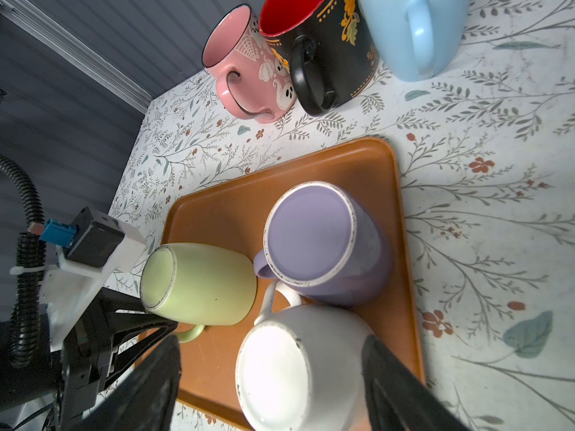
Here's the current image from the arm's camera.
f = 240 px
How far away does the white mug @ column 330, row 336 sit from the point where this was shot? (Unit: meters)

0.153 meters.

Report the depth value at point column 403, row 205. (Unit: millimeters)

219 millimeters.

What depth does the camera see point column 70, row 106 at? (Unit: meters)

0.615 meters.

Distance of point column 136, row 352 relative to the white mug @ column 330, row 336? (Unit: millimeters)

197 millimeters.

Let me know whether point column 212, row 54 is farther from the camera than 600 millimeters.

No.

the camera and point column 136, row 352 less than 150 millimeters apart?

No.

